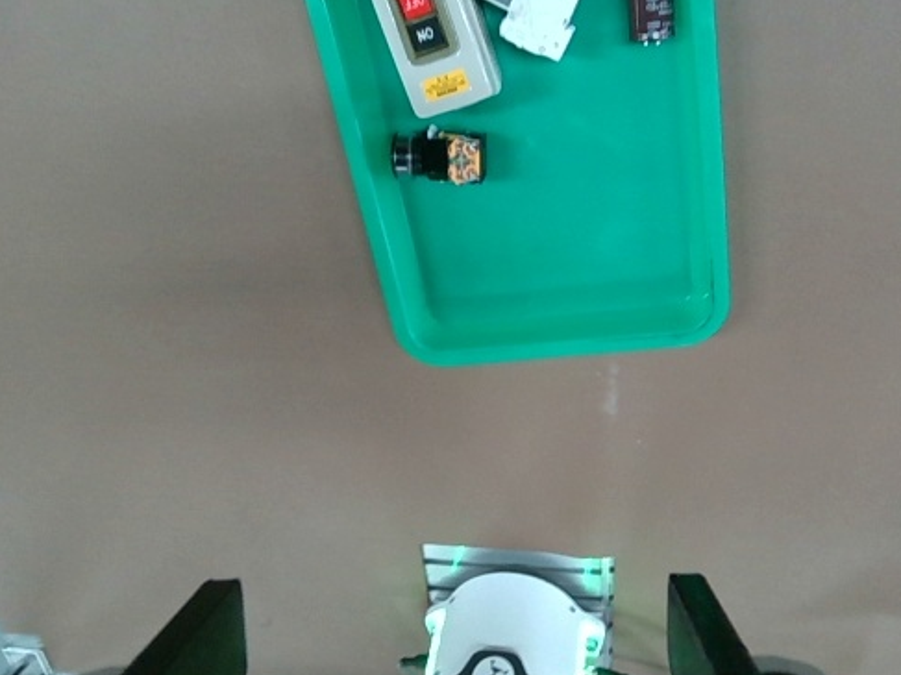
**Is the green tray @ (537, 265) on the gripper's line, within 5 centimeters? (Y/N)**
N

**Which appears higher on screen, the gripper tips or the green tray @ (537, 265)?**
the green tray @ (537, 265)

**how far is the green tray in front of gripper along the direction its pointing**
41 centimeters

